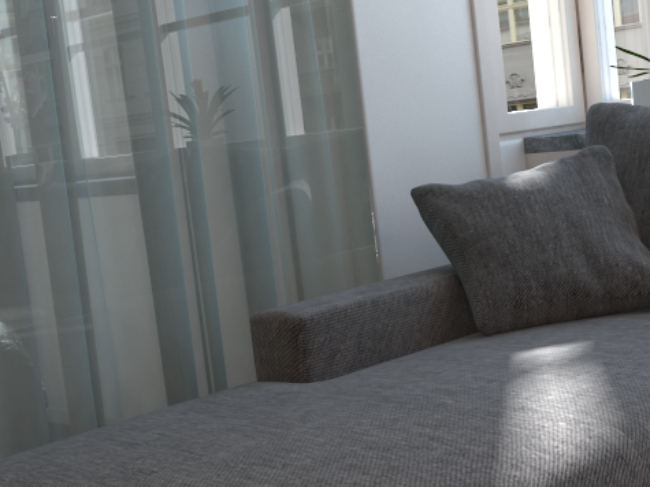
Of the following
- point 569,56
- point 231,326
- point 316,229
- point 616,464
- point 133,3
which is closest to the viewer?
point 616,464

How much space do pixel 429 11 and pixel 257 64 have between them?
0.61 metres

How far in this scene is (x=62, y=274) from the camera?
7.74 feet

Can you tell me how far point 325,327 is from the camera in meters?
2.34

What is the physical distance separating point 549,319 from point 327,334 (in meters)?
0.49

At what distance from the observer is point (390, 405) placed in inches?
77.0

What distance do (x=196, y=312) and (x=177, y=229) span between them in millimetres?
183

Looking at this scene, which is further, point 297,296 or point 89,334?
point 297,296

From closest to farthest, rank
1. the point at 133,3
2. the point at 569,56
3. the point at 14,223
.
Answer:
the point at 14,223 < the point at 133,3 < the point at 569,56

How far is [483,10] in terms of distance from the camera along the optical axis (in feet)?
10.7

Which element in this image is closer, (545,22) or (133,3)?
(133,3)

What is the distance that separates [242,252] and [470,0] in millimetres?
1035

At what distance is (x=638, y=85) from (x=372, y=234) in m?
0.85

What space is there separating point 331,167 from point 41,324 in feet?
2.76

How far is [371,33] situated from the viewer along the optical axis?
2.96 m

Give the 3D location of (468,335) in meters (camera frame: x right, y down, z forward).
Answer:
(0.31, 0.20, 2.57)

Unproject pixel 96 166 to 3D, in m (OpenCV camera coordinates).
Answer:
(-0.45, -0.15, 2.42)

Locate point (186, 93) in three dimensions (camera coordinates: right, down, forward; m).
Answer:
(-0.29, -0.31, 2.57)

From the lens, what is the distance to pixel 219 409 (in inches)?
82.7

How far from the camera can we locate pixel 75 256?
2.38 metres

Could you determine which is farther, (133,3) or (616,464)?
(133,3)

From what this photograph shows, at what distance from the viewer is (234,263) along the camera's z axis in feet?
8.72

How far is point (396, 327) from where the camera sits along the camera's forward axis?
2474 mm
